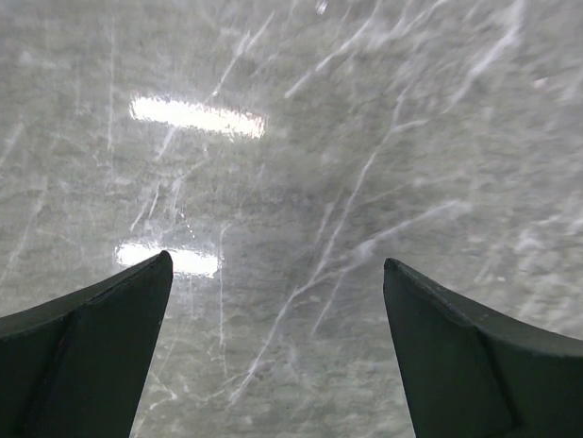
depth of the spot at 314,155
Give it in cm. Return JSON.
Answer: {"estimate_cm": 27.6}
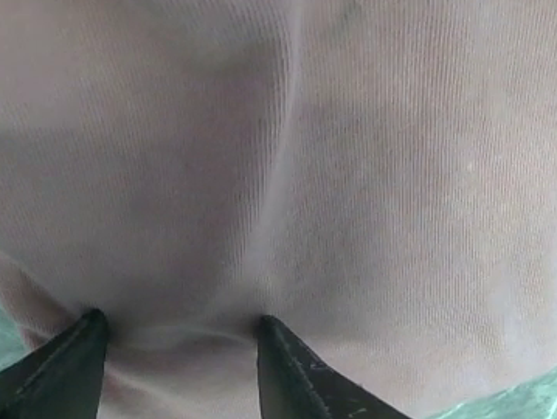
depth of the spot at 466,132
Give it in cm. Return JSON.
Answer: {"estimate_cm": 14.2}
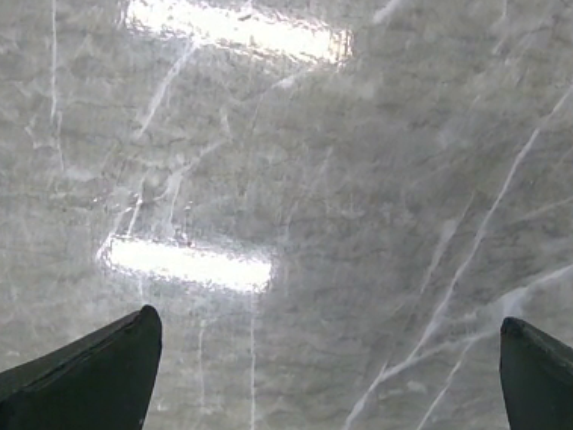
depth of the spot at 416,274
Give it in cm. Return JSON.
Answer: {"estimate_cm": 24.8}
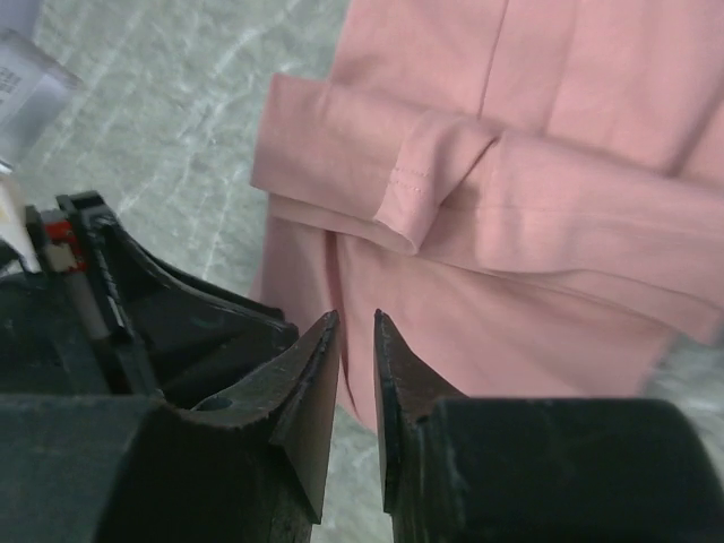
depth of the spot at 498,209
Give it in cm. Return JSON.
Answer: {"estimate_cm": 18.8}
